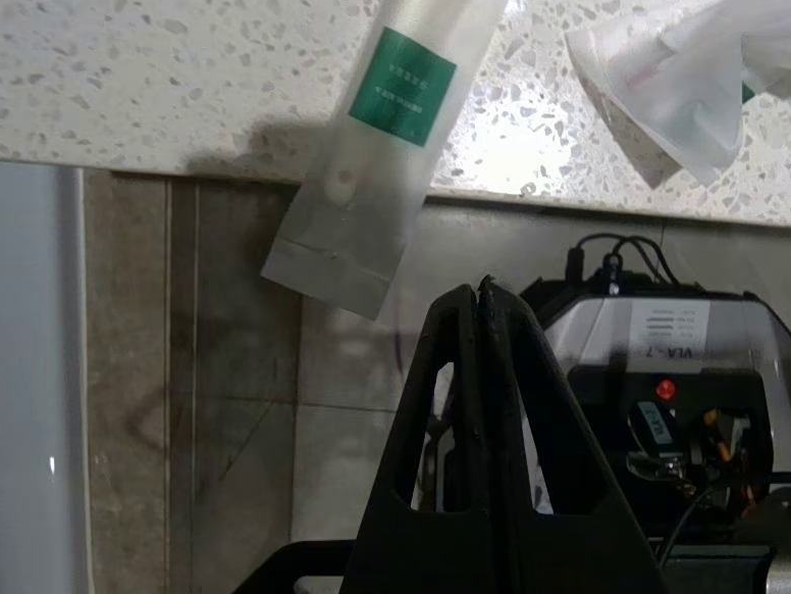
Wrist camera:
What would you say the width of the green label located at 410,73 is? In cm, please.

2.6 centimeters, roughly.

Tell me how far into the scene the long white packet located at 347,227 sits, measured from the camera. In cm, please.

It's roughly 21.8 centimeters from the lens.

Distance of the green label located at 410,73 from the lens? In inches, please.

8.1 inches or so.

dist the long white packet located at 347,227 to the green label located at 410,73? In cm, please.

About 5.2 centimeters apart.

